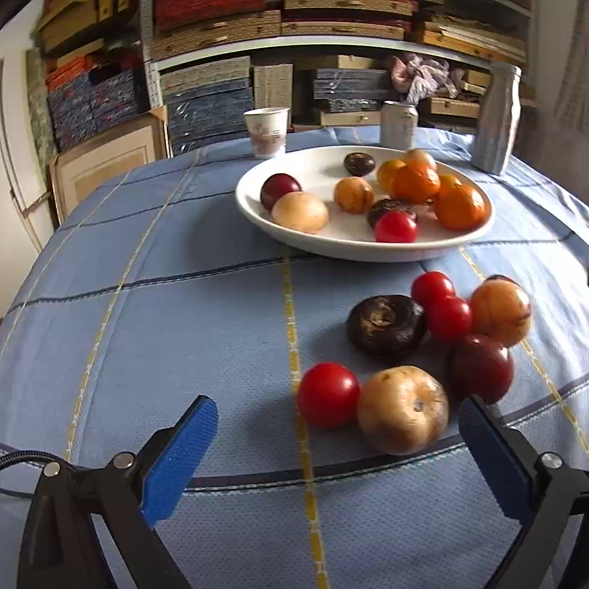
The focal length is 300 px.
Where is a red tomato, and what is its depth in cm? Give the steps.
Position in the image: (328, 395)
Edge pixels: (320, 428), (335, 362)
Apparent span = √((335 − 320)² + (428 − 362)²) = 68 px
Physical span ≈ 3.2 cm
Depth = focal length × physical span / apparent span = 300 × 3.2 / 68 = 14.1 cm
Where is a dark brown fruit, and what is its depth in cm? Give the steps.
Position in the image: (386, 326)
Edge pixels: (346, 328), (426, 328)
Apparent span = 426 − 346 = 80 px
Physical span ≈ 4.6 cm
Depth = focal length × physical span / apparent span = 300 × 4.6 / 80 = 17.2 cm
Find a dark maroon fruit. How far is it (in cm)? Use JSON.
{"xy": [481, 367], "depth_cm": 13.1}
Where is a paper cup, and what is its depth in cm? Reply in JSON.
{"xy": [266, 130], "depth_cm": 38.8}
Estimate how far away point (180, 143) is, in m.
1.016
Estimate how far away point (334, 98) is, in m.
1.032
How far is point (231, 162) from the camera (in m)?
0.427
